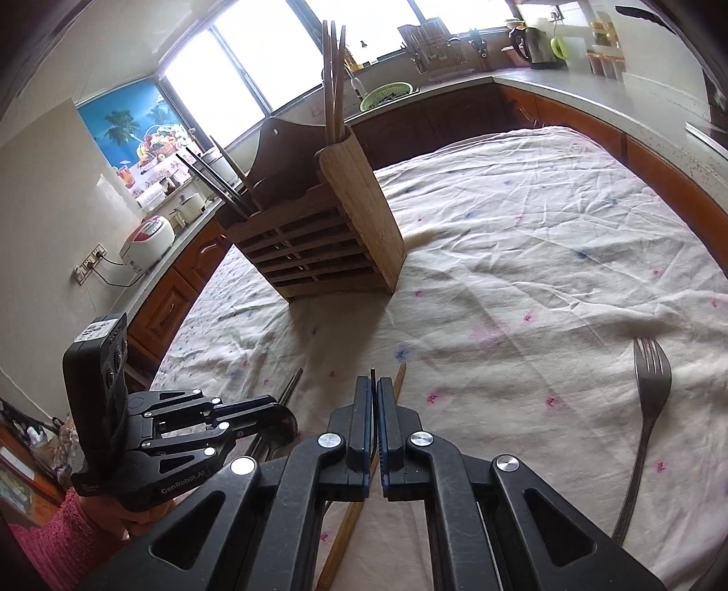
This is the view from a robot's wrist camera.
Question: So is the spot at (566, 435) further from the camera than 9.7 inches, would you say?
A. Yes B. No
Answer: B. No

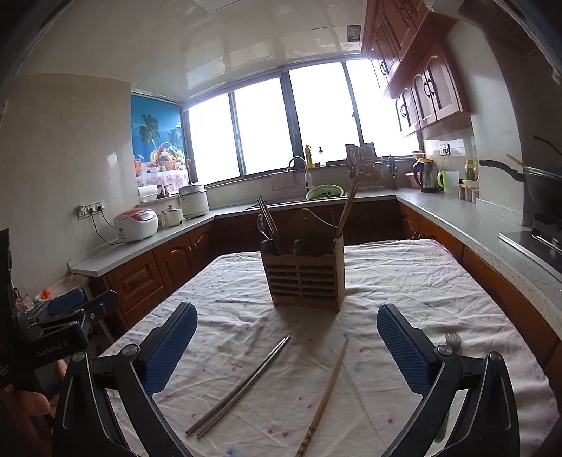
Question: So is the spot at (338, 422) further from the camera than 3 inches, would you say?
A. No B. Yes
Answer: B. Yes

